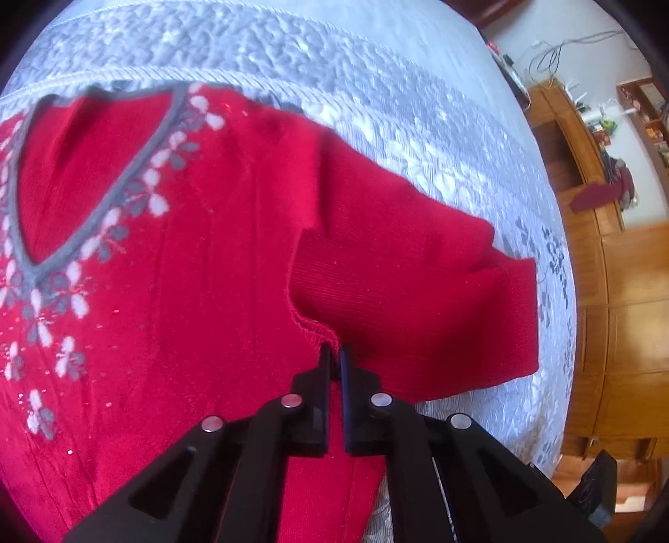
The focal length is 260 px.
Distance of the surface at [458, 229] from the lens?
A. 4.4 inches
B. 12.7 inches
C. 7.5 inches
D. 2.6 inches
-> C.
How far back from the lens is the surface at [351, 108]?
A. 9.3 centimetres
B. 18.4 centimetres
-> B.
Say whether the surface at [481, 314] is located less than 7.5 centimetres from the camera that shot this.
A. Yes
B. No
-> B.
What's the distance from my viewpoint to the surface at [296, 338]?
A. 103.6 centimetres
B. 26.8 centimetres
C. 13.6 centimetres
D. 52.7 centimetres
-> C.
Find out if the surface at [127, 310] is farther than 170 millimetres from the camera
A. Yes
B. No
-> B.
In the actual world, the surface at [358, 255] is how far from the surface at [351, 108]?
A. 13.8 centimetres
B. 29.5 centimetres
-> A.
